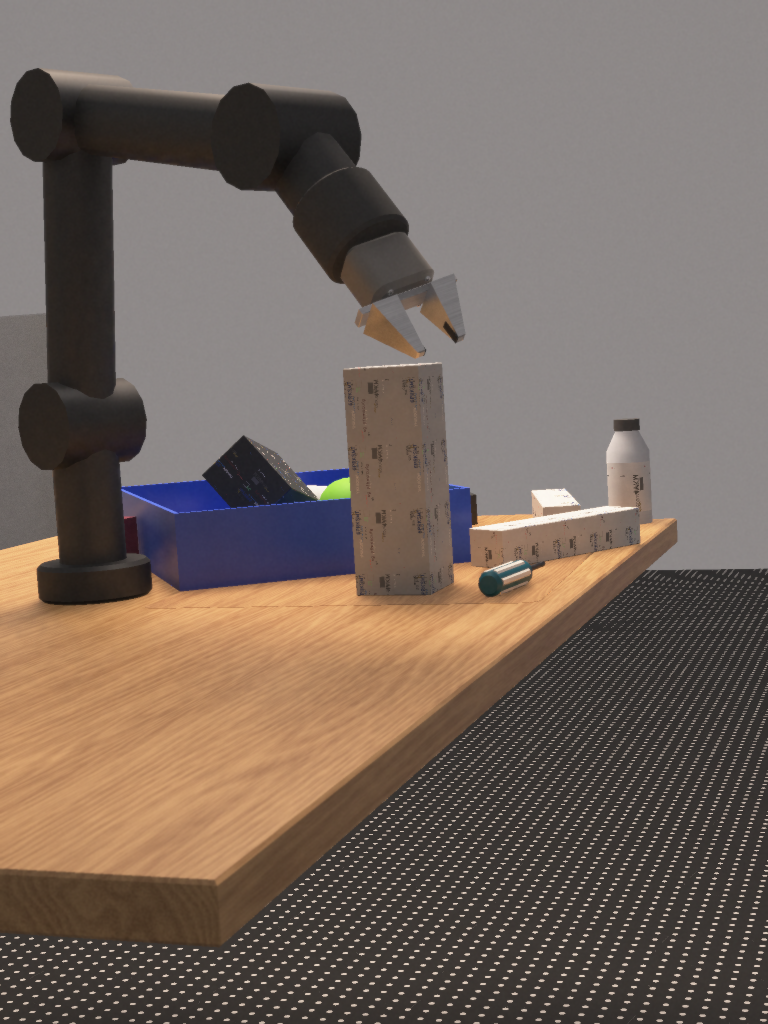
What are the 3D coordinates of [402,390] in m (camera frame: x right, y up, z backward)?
(0.016, 0.106, -1.423)

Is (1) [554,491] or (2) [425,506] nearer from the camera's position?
(2) [425,506]

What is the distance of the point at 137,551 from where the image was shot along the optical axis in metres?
1.777

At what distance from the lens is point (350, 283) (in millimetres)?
1241

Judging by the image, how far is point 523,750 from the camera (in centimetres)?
361.4

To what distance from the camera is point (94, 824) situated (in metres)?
0.781

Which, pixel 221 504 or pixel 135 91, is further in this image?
pixel 221 504

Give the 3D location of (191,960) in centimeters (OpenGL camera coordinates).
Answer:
(-29.2, -68.0, -246.7)

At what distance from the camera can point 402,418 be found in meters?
1.426

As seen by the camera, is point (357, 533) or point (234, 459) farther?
point (234, 459)

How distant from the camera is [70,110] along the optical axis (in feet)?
4.722

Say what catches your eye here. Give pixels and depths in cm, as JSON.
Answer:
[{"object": "box", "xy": [398, 479], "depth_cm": 143.4}, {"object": "screwdriver", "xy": [506, 577], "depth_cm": 140.5}]

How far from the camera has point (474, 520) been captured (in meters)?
1.976

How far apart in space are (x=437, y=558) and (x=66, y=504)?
35.4 centimetres

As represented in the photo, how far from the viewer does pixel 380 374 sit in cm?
142.8

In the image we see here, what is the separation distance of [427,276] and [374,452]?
0.807ft

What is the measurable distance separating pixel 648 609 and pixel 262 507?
154.91 inches

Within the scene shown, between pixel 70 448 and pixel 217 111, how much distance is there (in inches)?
14.24
